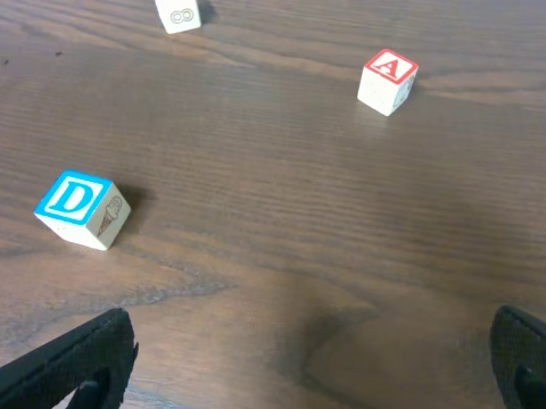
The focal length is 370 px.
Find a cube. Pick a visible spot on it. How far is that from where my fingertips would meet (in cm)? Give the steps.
Where the fingertips would meet: pixel (305, 338), depth: about 9.5 cm
Cube: pixel (83, 209), depth: about 19.1 cm
Ahead = object depth - fingertip depth = 19.1 - 9.5 = 9.6 cm
Right of the fingertips: about -11.6 cm
Down from the fingertips: about -3.1 cm
Distance = sqrt(ahead^2 + right^2 + down^2) = sqrt(9.6^2 + (-11.6)^2 + (-3.1)^2) = 15.4 cm
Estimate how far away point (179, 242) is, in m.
0.217
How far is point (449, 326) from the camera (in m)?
0.200
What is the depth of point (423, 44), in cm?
32.8
